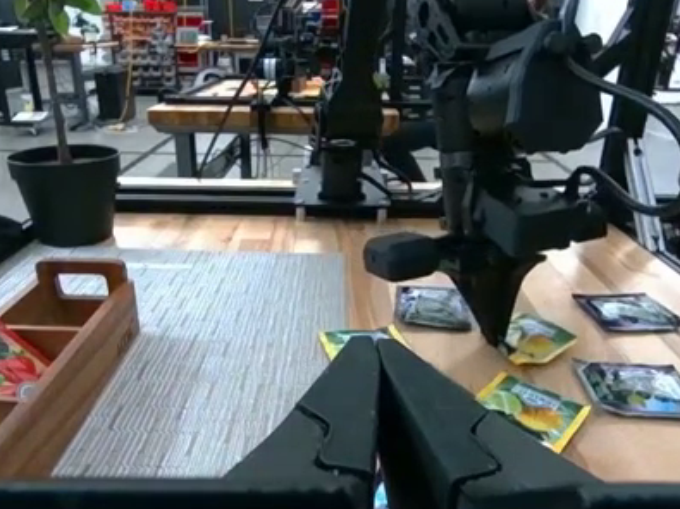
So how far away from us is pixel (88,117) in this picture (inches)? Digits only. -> 175
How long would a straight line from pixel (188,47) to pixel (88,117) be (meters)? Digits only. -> 1.00
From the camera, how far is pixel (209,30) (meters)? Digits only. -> 4.32
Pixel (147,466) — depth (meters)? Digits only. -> 0.32
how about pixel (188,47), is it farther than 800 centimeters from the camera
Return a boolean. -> False
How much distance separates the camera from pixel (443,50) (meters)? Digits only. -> 0.39
